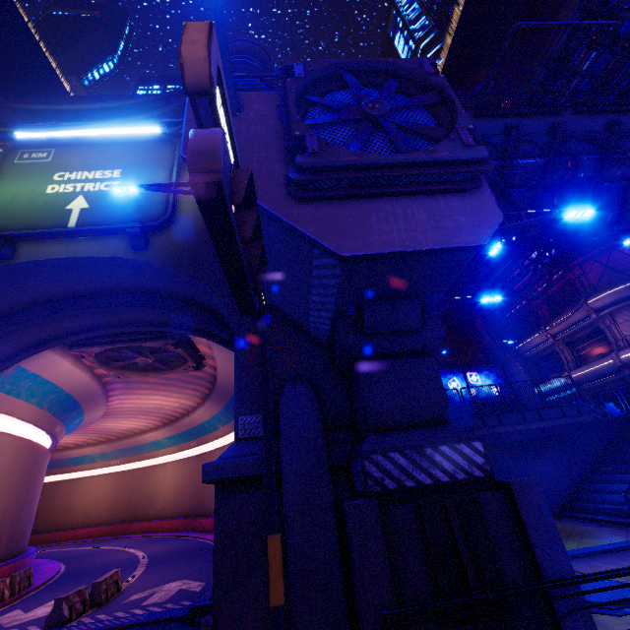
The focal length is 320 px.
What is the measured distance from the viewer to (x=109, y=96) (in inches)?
1503

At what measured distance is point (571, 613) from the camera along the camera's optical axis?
500 cm

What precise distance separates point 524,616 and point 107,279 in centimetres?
1656

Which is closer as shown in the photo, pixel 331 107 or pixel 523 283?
pixel 331 107

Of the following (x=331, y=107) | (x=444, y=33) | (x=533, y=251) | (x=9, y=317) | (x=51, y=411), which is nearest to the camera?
(x=331, y=107)

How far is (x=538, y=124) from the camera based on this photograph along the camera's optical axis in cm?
980

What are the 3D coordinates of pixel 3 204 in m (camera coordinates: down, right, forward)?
(-4.44, -12.49, 12.63)

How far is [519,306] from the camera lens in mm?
33531

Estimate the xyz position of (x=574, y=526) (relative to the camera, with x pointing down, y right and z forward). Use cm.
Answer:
(920, 1130, 1373)

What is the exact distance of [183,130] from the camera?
26.8 ft

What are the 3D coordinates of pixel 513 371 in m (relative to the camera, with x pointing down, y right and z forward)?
(4.67, 16.35, 25.97)

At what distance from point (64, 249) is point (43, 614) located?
47.2 feet

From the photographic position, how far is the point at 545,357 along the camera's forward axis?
31844 mm

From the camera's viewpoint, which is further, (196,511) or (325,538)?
(196,511)

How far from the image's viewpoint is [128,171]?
45.1 ft

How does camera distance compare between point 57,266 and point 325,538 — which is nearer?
point 325,538

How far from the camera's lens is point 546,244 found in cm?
1816

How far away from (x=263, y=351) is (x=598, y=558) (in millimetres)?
12398

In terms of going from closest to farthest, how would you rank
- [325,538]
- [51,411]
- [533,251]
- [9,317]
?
[325,538] < [9,317] < [533,251] < [51,411]

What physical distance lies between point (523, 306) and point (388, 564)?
1369 inches

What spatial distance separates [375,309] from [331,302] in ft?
3.98

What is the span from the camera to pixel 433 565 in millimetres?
5863

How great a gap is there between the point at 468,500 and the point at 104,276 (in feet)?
49.2
